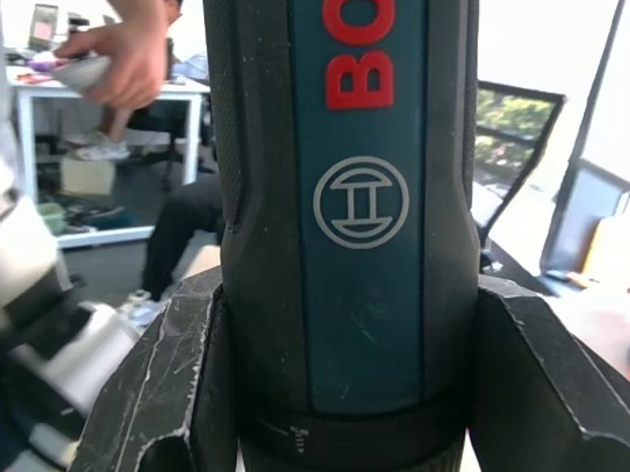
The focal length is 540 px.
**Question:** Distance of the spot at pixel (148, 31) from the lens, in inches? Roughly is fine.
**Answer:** The camera is 22 inches from the spot at pixel (148, 31).

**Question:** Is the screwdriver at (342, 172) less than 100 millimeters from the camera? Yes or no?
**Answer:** Yes.

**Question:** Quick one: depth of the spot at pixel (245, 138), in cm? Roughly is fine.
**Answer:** 7 centimeters or so.

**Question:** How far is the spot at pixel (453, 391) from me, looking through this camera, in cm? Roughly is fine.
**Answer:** Its depth is about 8 centimeters.

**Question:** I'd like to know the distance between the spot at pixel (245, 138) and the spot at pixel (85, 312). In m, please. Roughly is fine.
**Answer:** Around 0.26 meters, point to point.

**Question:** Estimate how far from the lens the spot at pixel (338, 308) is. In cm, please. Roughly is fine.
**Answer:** Somewhere near 7 centimeters.

